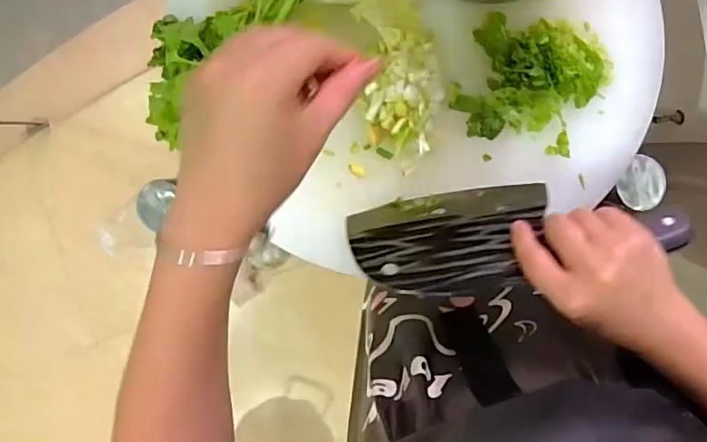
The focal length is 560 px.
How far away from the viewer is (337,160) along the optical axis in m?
0.44

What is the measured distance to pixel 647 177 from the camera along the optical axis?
17.63 inches

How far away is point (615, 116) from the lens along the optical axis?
412mm

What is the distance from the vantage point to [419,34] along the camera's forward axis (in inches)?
16.28

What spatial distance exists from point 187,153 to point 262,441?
1.25 metres

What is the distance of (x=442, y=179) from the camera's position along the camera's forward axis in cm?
43.4

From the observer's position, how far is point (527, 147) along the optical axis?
16.88 inches

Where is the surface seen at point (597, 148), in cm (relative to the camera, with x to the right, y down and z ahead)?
(19.5, -6.3, 41.8)

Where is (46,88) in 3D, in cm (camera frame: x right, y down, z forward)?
(-78.9, -35.5, 123.9)

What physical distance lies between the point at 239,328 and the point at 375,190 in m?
0.89

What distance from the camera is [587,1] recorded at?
402 mm

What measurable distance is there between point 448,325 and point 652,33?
318mm

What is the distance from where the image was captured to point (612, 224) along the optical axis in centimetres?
32.2

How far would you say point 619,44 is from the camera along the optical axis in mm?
403

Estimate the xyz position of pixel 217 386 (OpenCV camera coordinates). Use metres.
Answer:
(-0.081, 0.093, 0.307)
